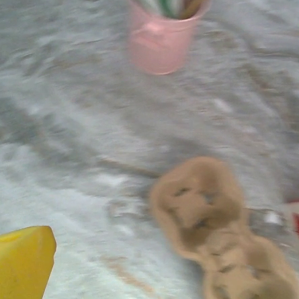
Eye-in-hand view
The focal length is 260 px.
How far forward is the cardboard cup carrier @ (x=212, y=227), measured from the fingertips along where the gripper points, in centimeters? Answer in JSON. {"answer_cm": 17.2}
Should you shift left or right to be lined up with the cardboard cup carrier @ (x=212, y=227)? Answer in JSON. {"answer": "right"}
